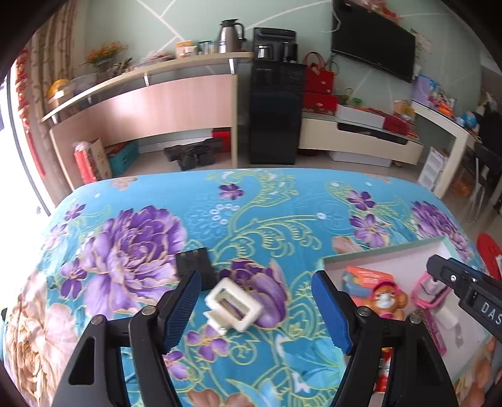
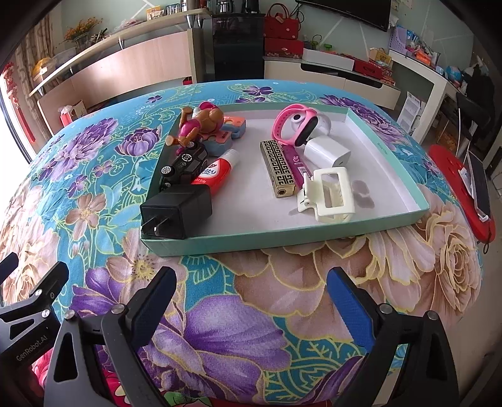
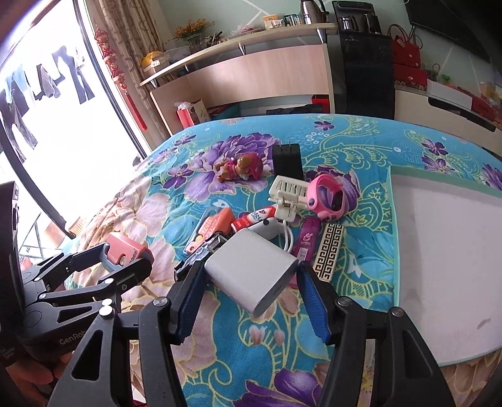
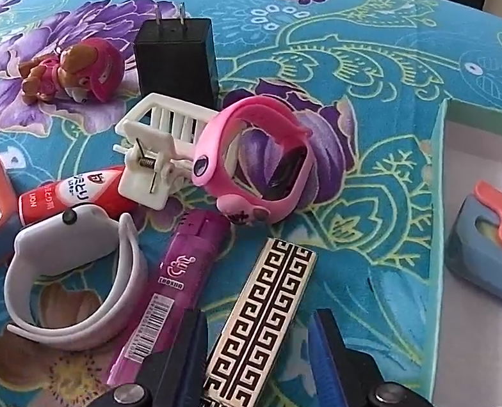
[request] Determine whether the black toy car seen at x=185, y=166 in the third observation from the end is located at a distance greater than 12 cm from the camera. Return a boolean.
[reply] True
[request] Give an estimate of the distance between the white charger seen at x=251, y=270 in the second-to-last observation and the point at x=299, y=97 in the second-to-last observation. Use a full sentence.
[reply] Going straight from the white charger seen at x=251, y=270 in the second-to-last observation to the point at x=299, y=97 in the second-to-last observation covers 166.6 cm.
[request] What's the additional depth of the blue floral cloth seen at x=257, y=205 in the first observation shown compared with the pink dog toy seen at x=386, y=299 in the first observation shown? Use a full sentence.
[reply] Taking the pink dog toy seen at x=386, y=299 in the first observation shown as the reference, the blue floral cloth seen at x=257, y=205 in the first observation shown is farther away by 16.9 cm.
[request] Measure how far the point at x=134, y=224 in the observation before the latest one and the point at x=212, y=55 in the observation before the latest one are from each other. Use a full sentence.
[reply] A string stretched from the point at x=134, y=224 in the observation before the latest one to the point at x=212, y=55 in the observation before the latest one would measure 166.1 cm.
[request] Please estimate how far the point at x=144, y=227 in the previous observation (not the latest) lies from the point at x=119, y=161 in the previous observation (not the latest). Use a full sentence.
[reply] A straight line from the point at x=144, y=227 in the previous observation (not the latest) to the point at x=119, y=161 in the previous observation (not the latest) would be 167.9 cm long.
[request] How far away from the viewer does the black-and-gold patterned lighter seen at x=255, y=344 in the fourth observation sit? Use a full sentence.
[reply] From the lens, the black-and-gold patterned lighter seen at x=255, y=344 in the fourth observation is about 12.9 cm away.
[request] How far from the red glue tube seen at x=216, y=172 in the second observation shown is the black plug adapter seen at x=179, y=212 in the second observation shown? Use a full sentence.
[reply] Between the black plug adapter seen at x=179, y=212 in the second observation shown and the red glue tube seen at x=216, y=172 in the second observation shown, the distance is 7.6 cm.
